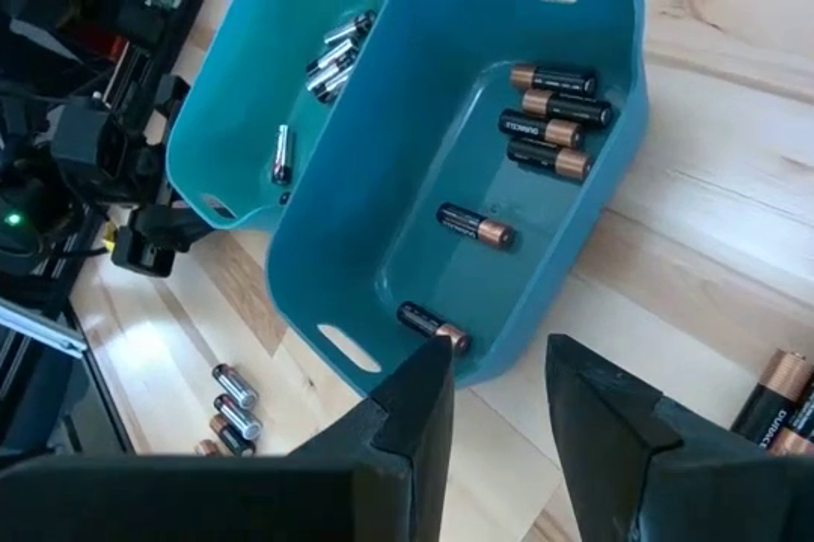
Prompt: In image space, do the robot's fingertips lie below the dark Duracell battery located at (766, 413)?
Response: no

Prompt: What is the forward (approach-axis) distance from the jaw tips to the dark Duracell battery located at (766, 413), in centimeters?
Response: 6.0 cm

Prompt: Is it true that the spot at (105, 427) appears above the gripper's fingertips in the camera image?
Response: no

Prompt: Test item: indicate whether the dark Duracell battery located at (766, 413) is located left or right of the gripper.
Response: right

